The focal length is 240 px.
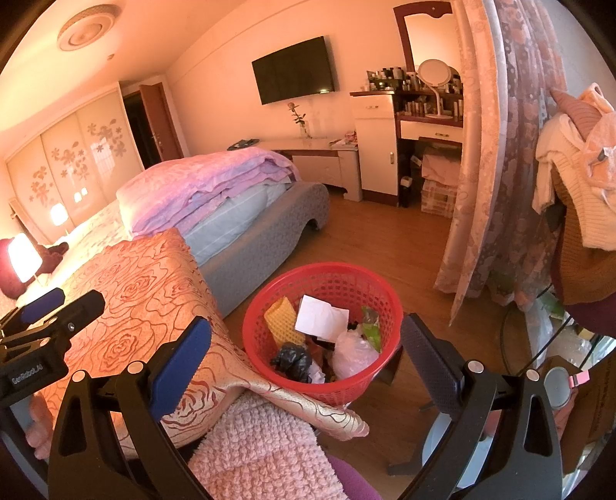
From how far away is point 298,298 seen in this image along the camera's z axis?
0.380 metres

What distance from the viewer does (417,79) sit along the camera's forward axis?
3.723 feet

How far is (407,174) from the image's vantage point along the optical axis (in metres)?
1.468

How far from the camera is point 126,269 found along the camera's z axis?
0.388 meters

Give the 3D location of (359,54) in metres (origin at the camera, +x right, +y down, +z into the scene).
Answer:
(0.405, -1.519, 1.303)

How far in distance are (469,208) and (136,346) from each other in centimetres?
83.5

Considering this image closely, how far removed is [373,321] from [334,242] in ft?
3.396

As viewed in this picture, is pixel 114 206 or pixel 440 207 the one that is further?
pixel 114 206

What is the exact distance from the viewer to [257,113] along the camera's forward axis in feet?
7.625

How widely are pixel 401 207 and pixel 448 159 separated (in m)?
0.480

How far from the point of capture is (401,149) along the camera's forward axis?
4.310ft

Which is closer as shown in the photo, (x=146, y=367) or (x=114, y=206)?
(x=146, y=367)

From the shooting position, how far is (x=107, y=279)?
37.0 centimetres

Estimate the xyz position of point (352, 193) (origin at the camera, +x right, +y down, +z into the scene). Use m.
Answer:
(0.344, -0.443, 1.687)

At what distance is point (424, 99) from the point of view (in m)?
1.166

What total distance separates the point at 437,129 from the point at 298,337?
1.280 m

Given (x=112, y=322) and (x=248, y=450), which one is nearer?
(x=248, y=450)

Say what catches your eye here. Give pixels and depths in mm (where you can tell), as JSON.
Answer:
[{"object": "white paper", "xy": [321, 317], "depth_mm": 361}, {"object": "black bag", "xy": [292, 359], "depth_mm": 291}, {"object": "yellow sponge", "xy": [283, 321], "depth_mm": 337}, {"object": "clear bag", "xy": [352, 355]}]
